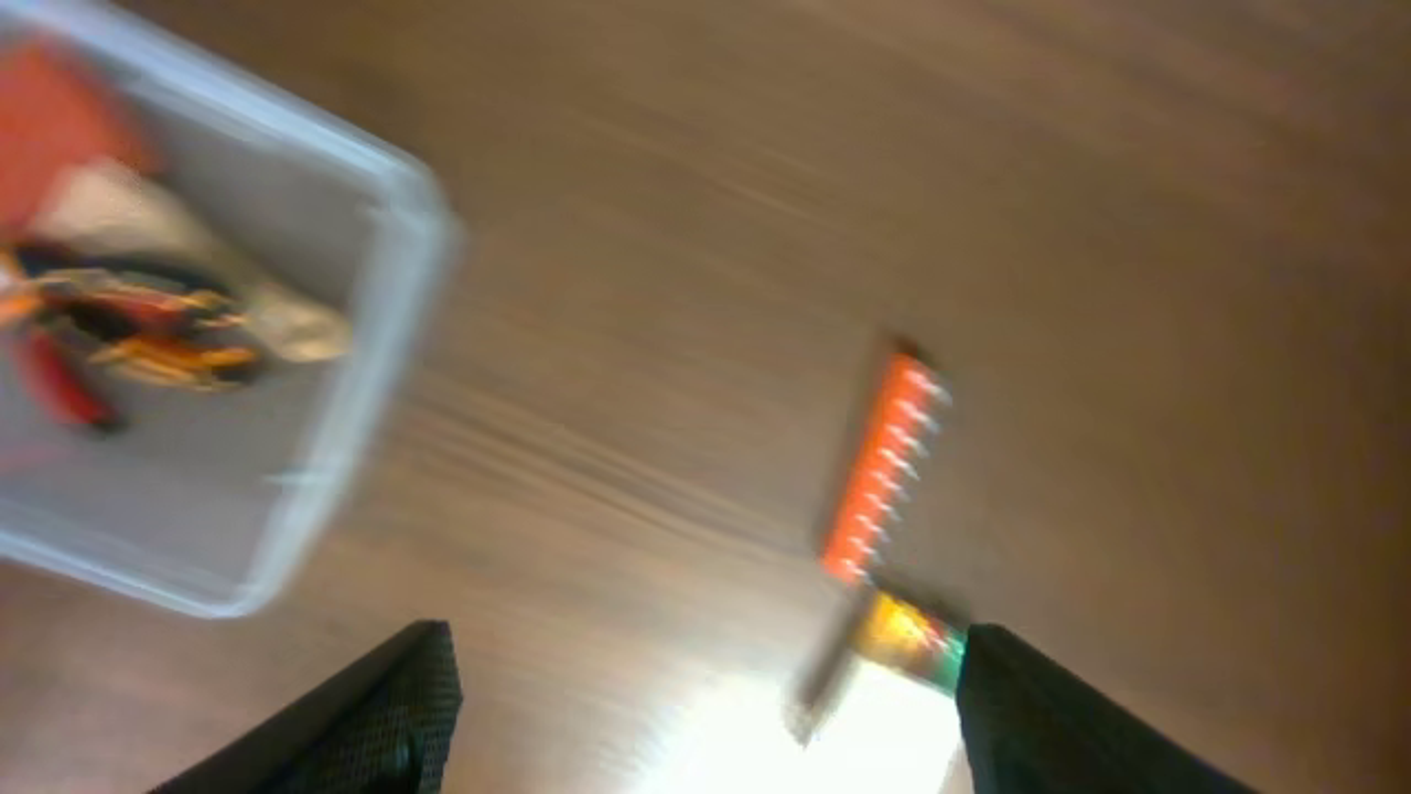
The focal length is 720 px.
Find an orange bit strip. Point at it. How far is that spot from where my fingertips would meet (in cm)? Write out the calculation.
Where the fingertips would meet: pixel (697, 657), depth ≈ 9.5 cm
Orange bit strip: pixel (898, 420), depth ≈ 37.1 cm
Forward = object depth − fingertip depth = 37.1 − 9.5 = 27.6 cm
Right of the fingertips ≈ 10.3 cm
Down from the fingertips ≈ -2.1 cm
Total distance = √(forward² + right² + down²) = √(27.6² + 10.3² + (-2.1)²) = 29.5 cm
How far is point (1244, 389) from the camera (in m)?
0.407
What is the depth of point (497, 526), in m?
0.373
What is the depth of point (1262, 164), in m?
0.392
